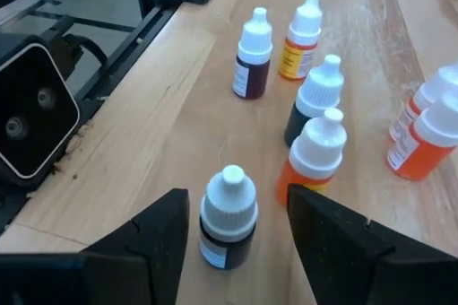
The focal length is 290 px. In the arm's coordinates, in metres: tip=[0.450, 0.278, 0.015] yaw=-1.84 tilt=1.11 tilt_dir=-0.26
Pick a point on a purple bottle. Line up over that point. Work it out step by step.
Purple bottle: pixel (228, 217)
Spot straight below the gripper: (237, 214)
Offset right in the picture ≈ -0.005 m
Offset up in the picture ≈ -0.022 m
Picture right, in the arm's axes = (cos(yaw), sin(yaw)) = (cos(-1.84), sin(-1.84)) = (-0.266, -0.964)
Picture up, in the arm's axes = (-sin(yaw), cos(yaw)) = (0.964, -0.266)
Move = offset right * picture right + offset up * picture up = -0.005 * (-0.266, -0.964) + (-0.022) * (0.964, -0.266) = (-0.020, 0.011) m
Goal = tip + move = (0.450, 0.278) + (-0.020, 0.011) = (0.430, 0.289) m
Length of the move = sqrt((-0.020)^2 + 0.011^2) = 0.023 m
Lined up before moving (within 0.02 m)? 0.023 >= 0.02, so no
